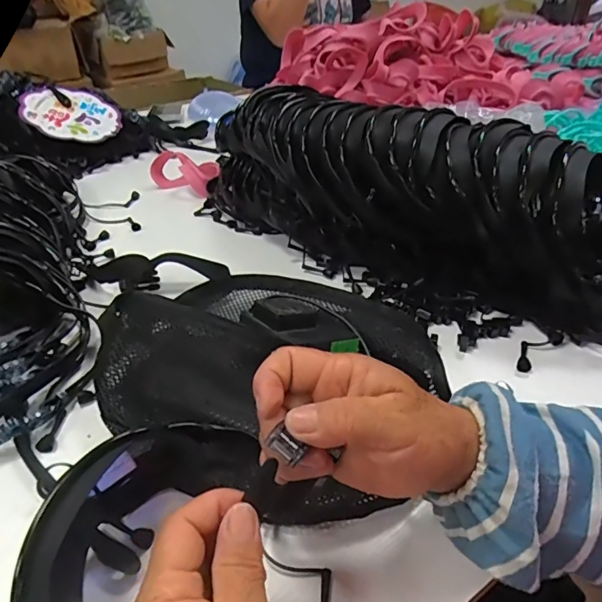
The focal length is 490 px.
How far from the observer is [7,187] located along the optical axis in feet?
1.907

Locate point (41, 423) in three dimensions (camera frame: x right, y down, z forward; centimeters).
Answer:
(-19.6, 9.3, 36.8)

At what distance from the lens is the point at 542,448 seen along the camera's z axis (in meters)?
0.255

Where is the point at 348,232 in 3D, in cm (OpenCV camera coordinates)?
(5.0, -7.3, 51.2)

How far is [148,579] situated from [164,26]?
2467 mm

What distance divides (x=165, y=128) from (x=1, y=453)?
0.781 metres

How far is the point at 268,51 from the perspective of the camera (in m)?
1.307

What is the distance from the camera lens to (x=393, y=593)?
0.275 m

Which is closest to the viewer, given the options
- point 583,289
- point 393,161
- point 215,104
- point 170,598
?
point 170,598

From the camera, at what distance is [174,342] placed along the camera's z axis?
0.367 m

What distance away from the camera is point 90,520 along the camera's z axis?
0.984ft

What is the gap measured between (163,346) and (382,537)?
0.202 meters

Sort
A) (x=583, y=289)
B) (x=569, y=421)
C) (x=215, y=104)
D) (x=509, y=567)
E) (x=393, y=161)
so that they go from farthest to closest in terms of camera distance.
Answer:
(x=215, y=104) > (x=393, y=161) > (x=583, y=289) > (x=569, y=421) > (x=509, y=567)

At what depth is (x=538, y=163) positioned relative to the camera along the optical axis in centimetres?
43.4

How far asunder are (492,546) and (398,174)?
12.98 inches

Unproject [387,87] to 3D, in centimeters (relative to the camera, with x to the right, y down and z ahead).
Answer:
(14.7, -36.1, 82.4)

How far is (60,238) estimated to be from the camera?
580 mm

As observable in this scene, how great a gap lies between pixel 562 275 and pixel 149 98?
1261 millimetres

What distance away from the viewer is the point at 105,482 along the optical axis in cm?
31.8

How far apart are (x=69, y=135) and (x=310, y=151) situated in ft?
1.612

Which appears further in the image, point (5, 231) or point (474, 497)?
point (5, 231)

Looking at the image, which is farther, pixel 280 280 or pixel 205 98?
pixel 205 98

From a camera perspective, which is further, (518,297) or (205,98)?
(205,98)
